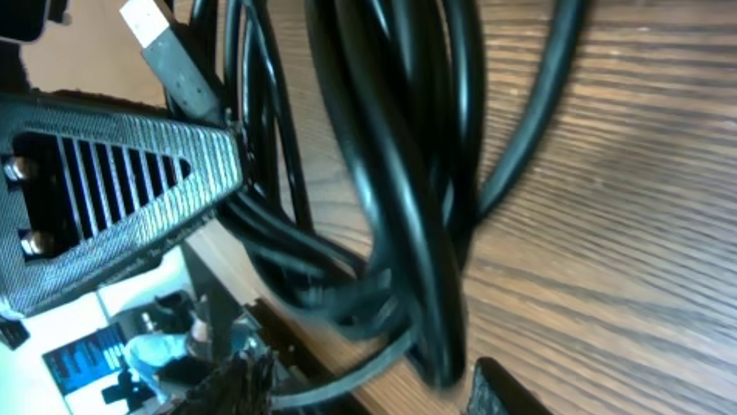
The camera depth at point (x=730, y=404) is 137 millimeters.
As the crow flies, point (x=198, y=138) to point (x=146, y=166) is 17 millimeters.
The distance separating point (x=561, y=242) and point (x=728, y=257) is roughly 50 millimeters.
